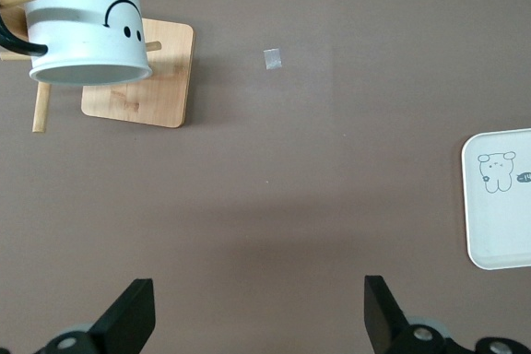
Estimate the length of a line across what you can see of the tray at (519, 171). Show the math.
Physical size ≈ 21.8 cm
Edges: (517, 130), (526, 266)
Size in pixels = √((526 − 517)² + (266 − 130)²) = 136 px
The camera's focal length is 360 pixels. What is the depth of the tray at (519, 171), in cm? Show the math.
Depth = focal length × physical size / size in pixels = 360 × 21.8 / 136 = 57.7 cm
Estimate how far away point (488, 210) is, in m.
0.561
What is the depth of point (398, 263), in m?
0.569
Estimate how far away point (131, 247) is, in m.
0.573
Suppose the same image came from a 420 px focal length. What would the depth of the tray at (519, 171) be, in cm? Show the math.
Depth = focal length × physical size / size in pixels = 420 × 21.8 / 136 = 67.3 cm
